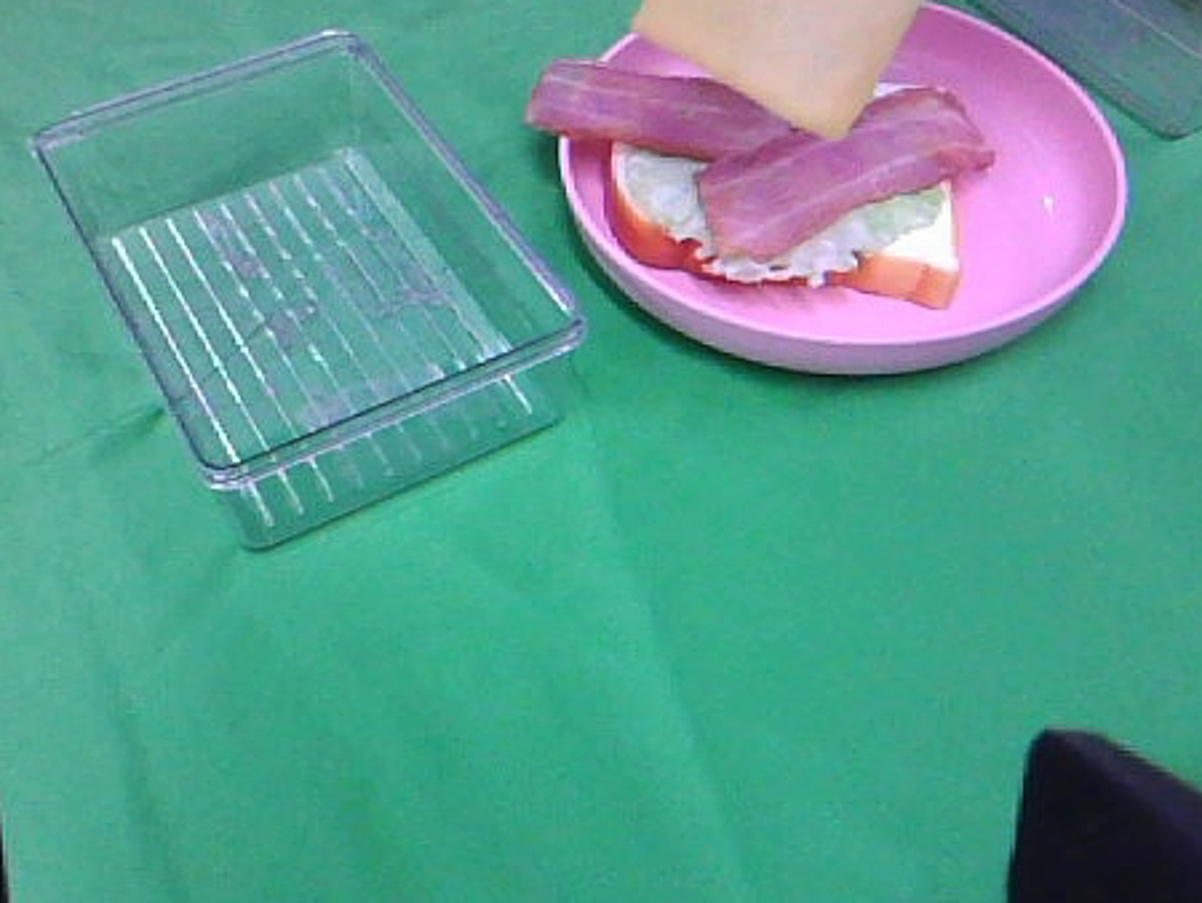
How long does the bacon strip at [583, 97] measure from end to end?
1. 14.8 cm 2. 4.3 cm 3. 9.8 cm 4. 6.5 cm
3. 9.8 cm
